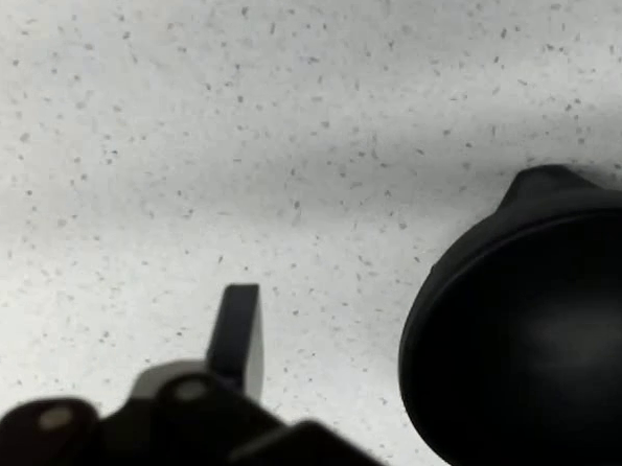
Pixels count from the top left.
1. Estimate the real-world distance between the bowl near <569, 335> and the spot at pixel <324, 289>.
0.096 meters.
2. Which is nearer in depth, the spot at pixel <108, 426> or the bowl near <569, 335>?
The spot at pixel <108, 426>.
3. Estimate the distance between the camera and the spot at pixel <508, 217>.
0.234 meters.
4. How far does the spot at pixel <386, 346> lie from the point of view of this shot?
0.325 meters.
